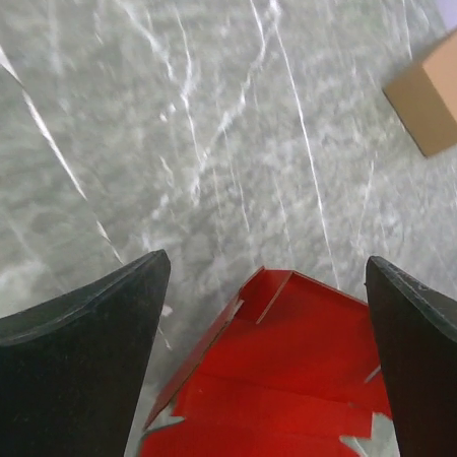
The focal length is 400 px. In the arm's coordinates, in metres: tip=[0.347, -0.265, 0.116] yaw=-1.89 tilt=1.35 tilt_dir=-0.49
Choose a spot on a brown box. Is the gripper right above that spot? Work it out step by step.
Brown box: at (441, 93)
Where the gripper would land: (163, 303)
Offset right in the image ≈ 0.235 m
Offset up in the image ≈ 0.232 m
Image right, in the arm's axes = (cos(yaw), sin(yaw)) = (cos(-1.89), sin(-1.89)) = (-0.314, -0.949)
Image up, in the arm's axes = (-sin(yaw), cos(yaw)) = (0.949, -0.314)
Move = offset right × image right + offset up × image up = 0.235 × (-0.314, -0.949) + 0.232 × (0.949, -0.314) = (0.146, -0.296) m
Target = tip + move = (0.347, -0.265) + (0.146, -0.296) = (0.493, -0.561) m
Length of the move = √(0.146² + (-0.296)²) = 0.330 m
Lined up (within 0.02 m)? 0.330 ≥ 0.02, so no
